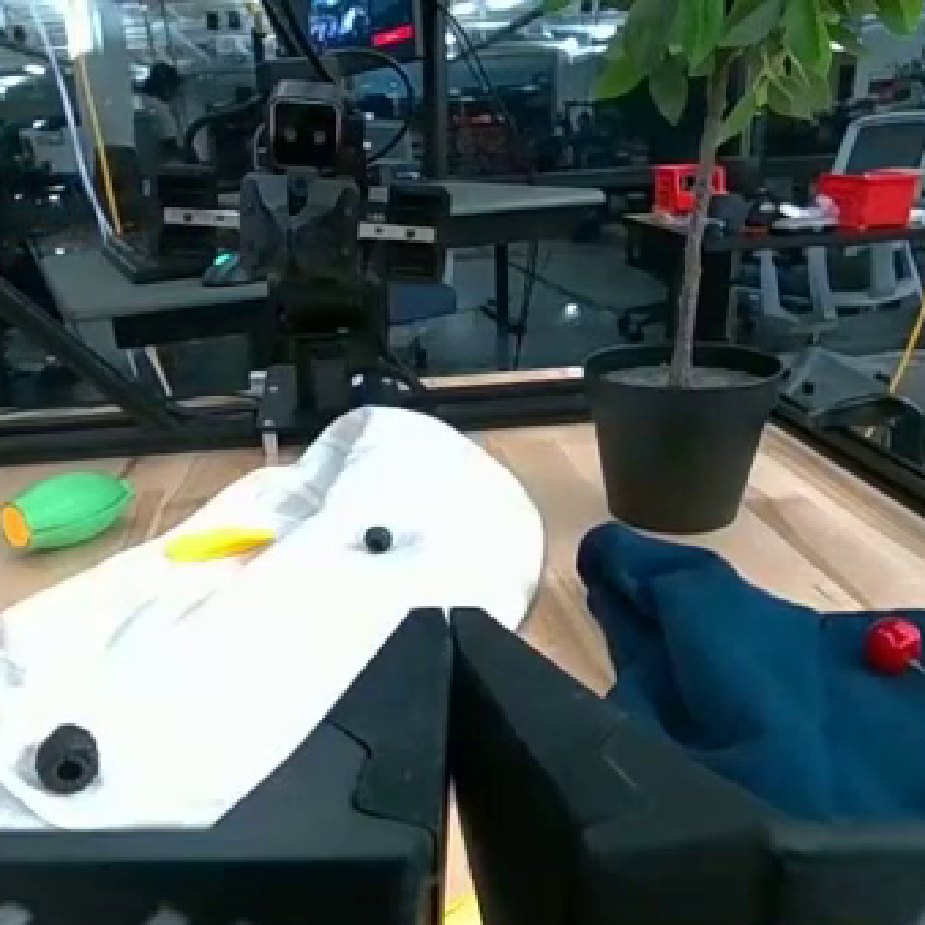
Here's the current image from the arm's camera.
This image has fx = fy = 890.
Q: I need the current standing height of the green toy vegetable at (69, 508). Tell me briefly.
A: The green toy vegetable at (69, 508) stands 3.5 centimeters high.
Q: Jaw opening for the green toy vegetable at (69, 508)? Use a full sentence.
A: For the green toy vegetable at (69, 508), the width is 4.8 centimeters.
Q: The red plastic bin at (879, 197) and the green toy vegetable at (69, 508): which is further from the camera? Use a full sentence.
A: Depth comparison of the red plastic bin at (879, 197) and the green toy vegetable at (69, 508): the farther is the red plastic bin.
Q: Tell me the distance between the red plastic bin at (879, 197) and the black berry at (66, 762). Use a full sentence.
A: The estimated distance from the black berry at (66, 762) to the red plastic bin at (879, 197) is 247.4 centimeters.
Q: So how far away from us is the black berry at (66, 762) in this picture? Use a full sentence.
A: The picture puts the black berry at (66, 762) at a depth of 32.6 centimeters.
